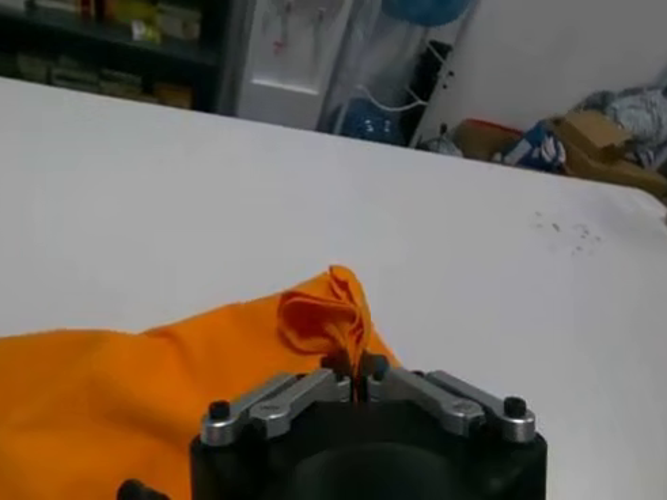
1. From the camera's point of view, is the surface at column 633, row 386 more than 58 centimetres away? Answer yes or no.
No.
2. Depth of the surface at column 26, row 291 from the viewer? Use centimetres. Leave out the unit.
31.0
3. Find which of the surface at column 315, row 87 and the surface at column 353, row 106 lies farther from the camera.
surface at column 353, row 106
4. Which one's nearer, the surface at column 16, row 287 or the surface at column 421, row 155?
surface at column 16, row 287
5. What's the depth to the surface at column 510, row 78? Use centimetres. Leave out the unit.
209.0
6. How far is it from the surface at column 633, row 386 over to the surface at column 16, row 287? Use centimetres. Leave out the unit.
53.4
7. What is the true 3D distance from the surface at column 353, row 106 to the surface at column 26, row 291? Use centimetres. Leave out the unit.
166.9
